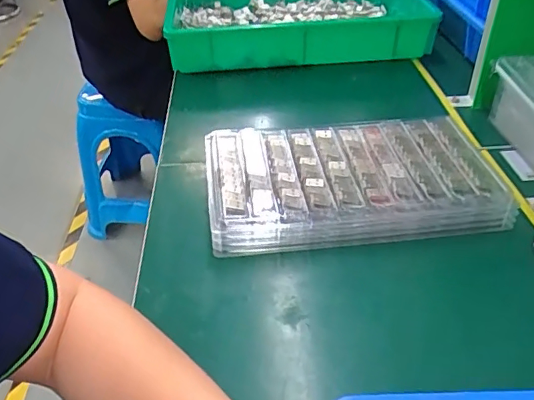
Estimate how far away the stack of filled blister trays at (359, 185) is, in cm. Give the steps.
Edges: (208, 217), (512, 195)
True size ≈ 33.1 cm
Apparent size = √((512 - 208)² + (217 - 195)²) = 305 px
Focal length ≈ 500 px
Depth = focal length · true size / apparent size = 500 · 33.1 / 305 = 54.3 cm
